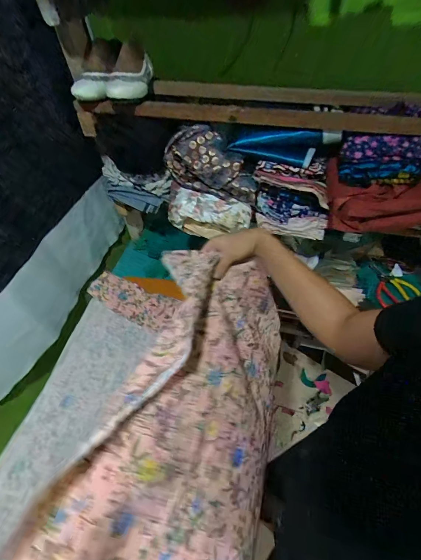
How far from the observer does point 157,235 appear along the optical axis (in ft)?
3.522

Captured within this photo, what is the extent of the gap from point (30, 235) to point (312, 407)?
125.6 centimetres

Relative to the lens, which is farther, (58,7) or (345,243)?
(345,243)

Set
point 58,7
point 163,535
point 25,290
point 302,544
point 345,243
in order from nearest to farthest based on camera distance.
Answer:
point 163,535 < point 58,7 < point 302,544 < point 25,290 < point 345,243

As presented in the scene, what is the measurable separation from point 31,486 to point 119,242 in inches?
30.47

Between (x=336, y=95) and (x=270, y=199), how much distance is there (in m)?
0.277

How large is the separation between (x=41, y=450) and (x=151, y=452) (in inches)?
15.03

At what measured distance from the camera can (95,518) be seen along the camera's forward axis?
0.282 meters

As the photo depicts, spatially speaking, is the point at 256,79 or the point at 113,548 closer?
the point at 113,548

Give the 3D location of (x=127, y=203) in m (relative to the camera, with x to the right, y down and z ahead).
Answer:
(-0.238, -0.220, 0.845)

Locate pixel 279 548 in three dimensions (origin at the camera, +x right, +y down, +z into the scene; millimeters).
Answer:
(149, 578, 631)

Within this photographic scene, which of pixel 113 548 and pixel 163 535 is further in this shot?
pixel 163 535

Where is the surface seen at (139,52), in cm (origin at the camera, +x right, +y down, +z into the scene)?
(-17.8, -57.2, 73.7)

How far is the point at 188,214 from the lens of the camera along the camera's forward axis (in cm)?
71.7

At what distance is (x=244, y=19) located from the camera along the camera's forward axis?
581 millimetres

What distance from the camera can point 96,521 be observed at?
282 millimetres

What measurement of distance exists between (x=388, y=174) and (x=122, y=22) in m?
0.733

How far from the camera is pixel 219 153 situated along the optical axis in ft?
2.195

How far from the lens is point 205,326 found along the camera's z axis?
442mm

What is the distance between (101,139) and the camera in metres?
0.734

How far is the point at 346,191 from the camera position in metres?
0.644

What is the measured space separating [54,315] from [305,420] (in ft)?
3.519

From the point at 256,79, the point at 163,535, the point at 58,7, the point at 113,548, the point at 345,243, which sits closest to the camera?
the point at 113,548
